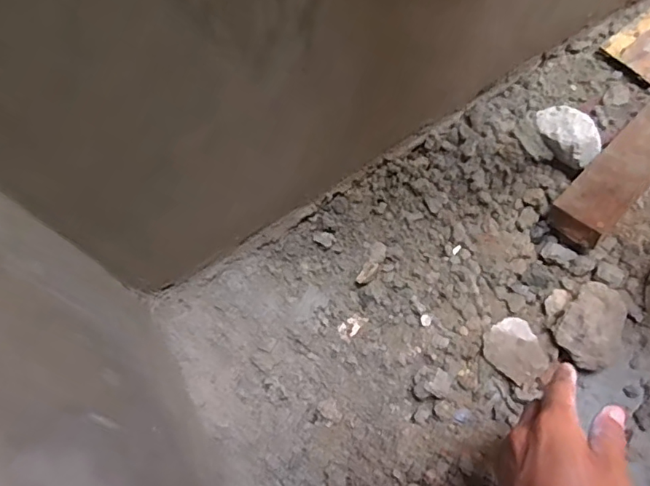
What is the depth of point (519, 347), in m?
0.524
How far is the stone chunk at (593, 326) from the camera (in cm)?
53.0
